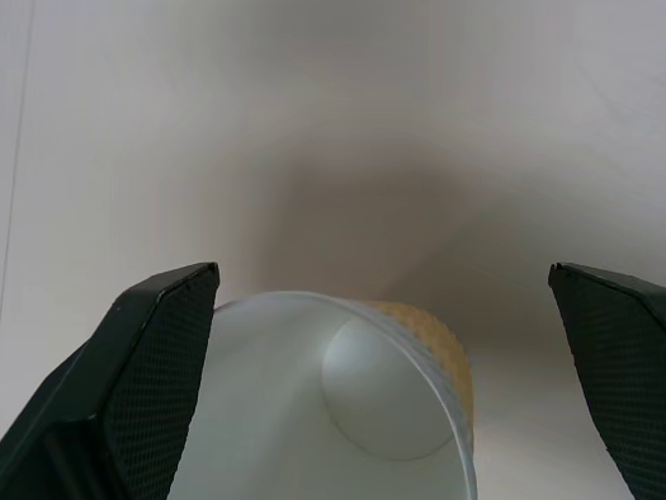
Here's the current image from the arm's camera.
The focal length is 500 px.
Prompt: At what distance from the camera does the point at column 388, row 268 appear?
1) 189mm
2) 396mm
Response: 1

Prompt: Depth reading at the point at column 170, row 131?
1) 334mm
2) 229mm
3) 156mm
4) 107mm
Response: 2

Prompt: I'd like to know which is nearer the camera: the point at column 339, row 391 or the point at column 579, row 140.
1) the point at column 579, row 140
2) the point at column 339, row 391
Response: 1

